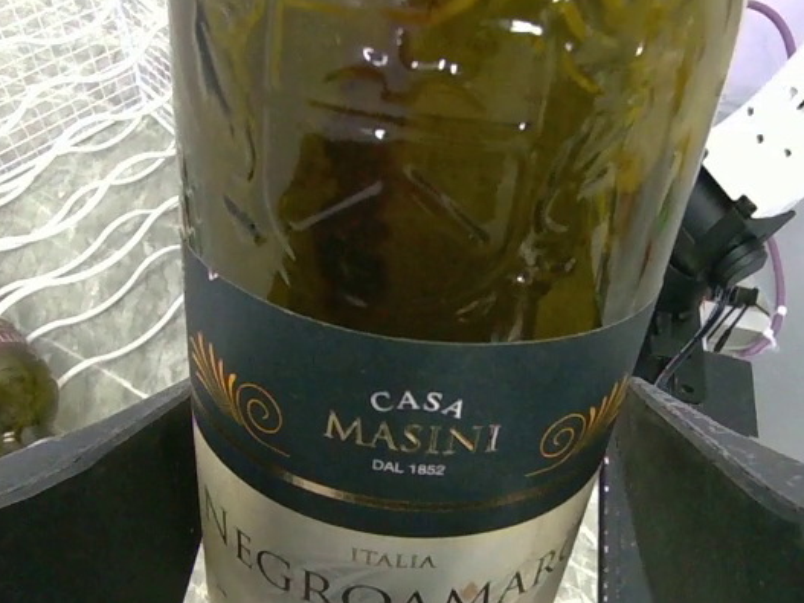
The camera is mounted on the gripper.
Fingertips to the bottle seen at [447, 92]: how far? Roughly is fine. -> roughly 0.09 m
